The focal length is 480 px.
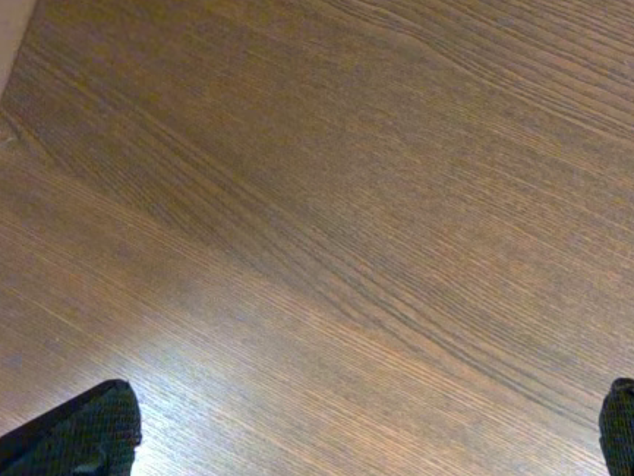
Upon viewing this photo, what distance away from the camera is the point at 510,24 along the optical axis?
0.899 feet

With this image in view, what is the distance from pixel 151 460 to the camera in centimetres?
35.4

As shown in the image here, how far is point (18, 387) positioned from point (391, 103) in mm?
342

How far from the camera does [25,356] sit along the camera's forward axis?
0.378 meters

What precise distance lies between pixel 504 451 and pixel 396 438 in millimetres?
69

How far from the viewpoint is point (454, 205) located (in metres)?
0.288

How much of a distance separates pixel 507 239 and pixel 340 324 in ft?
0.390

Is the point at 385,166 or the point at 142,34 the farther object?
the point at 142,34

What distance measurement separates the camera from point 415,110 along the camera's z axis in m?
0.292

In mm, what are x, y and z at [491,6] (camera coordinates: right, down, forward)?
(106, -141, 277)

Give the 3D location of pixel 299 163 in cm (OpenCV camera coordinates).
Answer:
(-1.1, -4.9, 31.4)

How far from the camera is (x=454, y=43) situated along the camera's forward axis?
11.16 inches

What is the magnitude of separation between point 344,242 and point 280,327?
2.83 inches

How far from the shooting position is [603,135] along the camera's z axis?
0.262m

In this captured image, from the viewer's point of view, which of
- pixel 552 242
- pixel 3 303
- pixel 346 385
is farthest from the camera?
pixel 3 303

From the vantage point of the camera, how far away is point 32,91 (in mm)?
366

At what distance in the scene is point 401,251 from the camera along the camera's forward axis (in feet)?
0.977

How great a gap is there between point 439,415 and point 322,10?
0.884 feet

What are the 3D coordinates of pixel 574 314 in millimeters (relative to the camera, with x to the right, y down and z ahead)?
(156, 46, 271)

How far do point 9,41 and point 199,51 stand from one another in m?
0.150

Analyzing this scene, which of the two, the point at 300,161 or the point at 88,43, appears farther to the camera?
the point at 88,43

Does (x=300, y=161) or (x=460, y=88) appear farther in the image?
(x=300, y=161)

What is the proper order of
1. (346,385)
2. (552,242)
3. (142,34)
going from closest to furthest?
(552,242) < (346,385) < (142,34)
